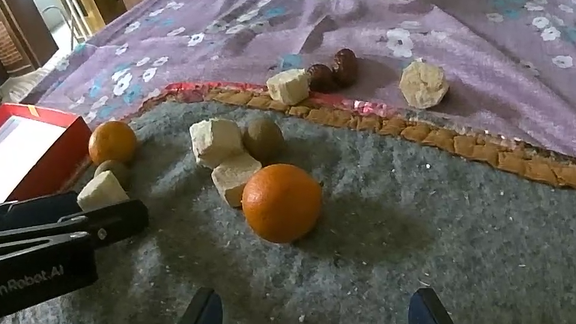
**How wide must the gripper open to fit around the orange located at (281, 196)?**
3.3 cm

**closer to camera: the purple flowered cloth or the brown fruit located at (344, 61)?**
the brown fruit

**Camera-to-orange located at (281, 196) range?**
14.7 cm

